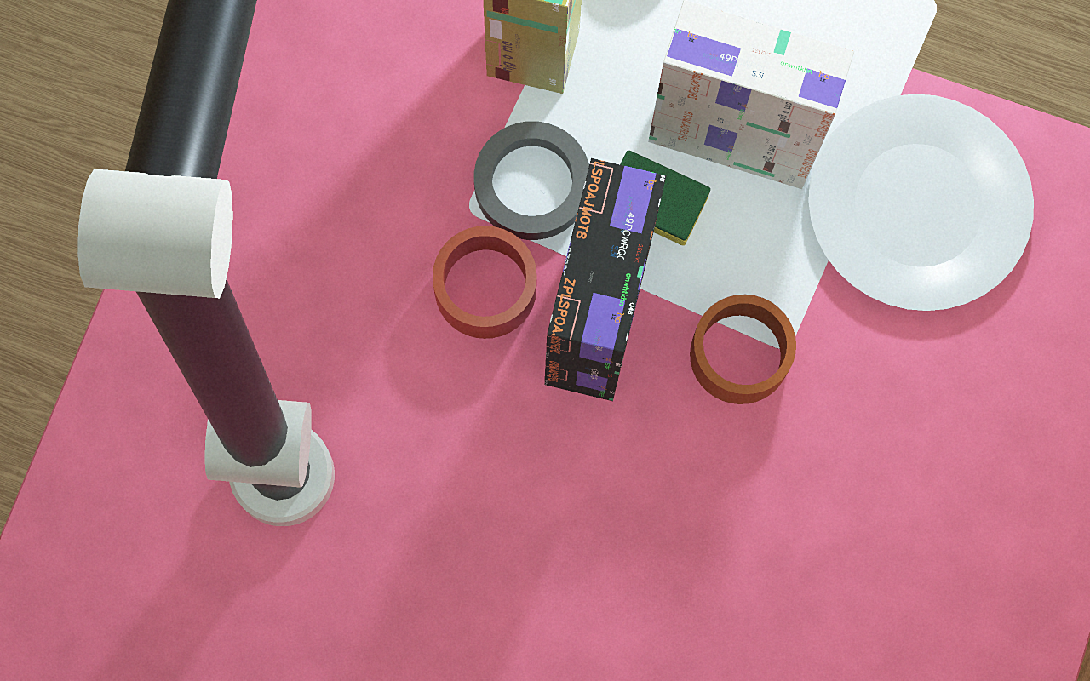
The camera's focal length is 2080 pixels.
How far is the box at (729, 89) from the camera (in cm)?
177.6
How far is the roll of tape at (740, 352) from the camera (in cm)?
189.3
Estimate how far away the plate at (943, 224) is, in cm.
195.0
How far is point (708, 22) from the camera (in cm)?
177.8
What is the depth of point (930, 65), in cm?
287.9
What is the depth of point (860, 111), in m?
1.973
